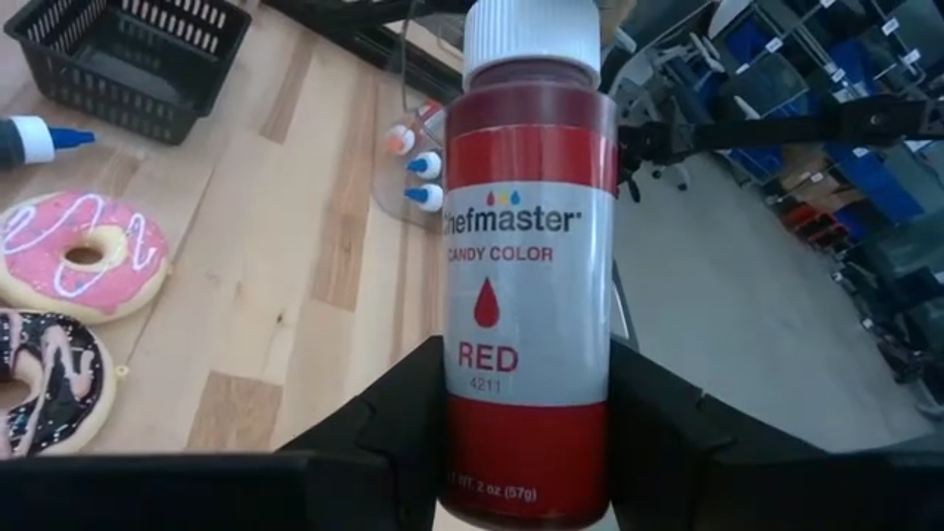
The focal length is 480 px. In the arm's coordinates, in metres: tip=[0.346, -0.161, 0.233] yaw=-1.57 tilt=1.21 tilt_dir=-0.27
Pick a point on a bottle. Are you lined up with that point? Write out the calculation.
Bottle: pixel (533, 167)
Going straight down, the gripper lands at: (519, 353)
Error right in the picture ~ -0.026 m (measured parallel to the ground, though from here the point appears right of the landing spot)
Error up in the picture ~ 0.006 m
Picture right, in the arm's axes = (cos(yaw), sin(yaw)) = (cos(-1.57), sin(-1.57)) = (0.001, -1.000)
Picture up, in the arm's axes = (-sin(yaw), cos(yaw)) = (1.000, 0.001)
Move = error right * picture right + error up * picture up = -0.026 * (0.001, -1.000) + 0.006 * (1.000, 0.001) = (0.006, 0.026) m
Target = tip + move = (0.346, -0.161) + (0.006, 0.026) = (0.352, -0.135) m
Length of the move = sqrt(0.006**2 + 0.026**2) = 0.027 m
Lined up (within 0.02 m)? 0.027 >= 0.02, so no
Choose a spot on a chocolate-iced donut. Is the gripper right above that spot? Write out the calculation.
Chocolate-iced donut: pixel (53, 354)
Going straight down, the gripper lands at: (519, 353)
Error right in the picture ~ -0.119 m
Error up in the picture ~ 0.070 m
Picture right, in the arm's axes = (cos(yaw), sin(yaw)) = (cos(-1.57), sin(-1.57)) = (0.001, -1.000)
Picture up, in the arm's axes = (-sin(yaw), cos(yaw)) = (1.000, 0.001)
Move = error right * picture right + error up * picture up = -0.119 * (0.001, -1.000) + 0.070 * (1.000, 0.001) = (0.070, 0.119) m
Target = tip + move = (0.346, -0.161) + (0.070, 0.119) = (0.416, -0.042) m
Length of the move = sqrt(0.070**2 + 0.119**2) = 0.138 m
Lined up (within 0.02 m)? 0.138 >= 0.02, so no
